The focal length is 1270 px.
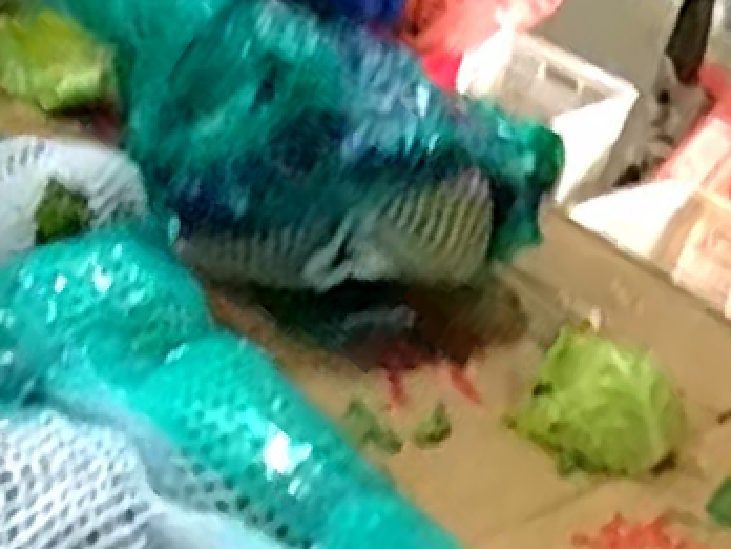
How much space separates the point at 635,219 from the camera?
1921mm

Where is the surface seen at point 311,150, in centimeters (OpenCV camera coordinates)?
(-4.2, -9.2, 95.2)

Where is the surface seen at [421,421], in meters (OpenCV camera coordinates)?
(0.036, 0.106, 0.941)

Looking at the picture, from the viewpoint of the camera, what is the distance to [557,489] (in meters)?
0.918

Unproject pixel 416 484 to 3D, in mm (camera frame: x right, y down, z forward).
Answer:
(31, 141, 879)

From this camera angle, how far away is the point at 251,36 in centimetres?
94.8

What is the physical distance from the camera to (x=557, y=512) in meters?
0.896

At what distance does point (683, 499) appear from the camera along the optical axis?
3.103ft

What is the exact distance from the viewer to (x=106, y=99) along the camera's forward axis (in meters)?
1.222

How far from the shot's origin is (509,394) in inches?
39.36

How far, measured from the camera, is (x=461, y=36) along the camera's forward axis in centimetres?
139.8

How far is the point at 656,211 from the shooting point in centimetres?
191.4
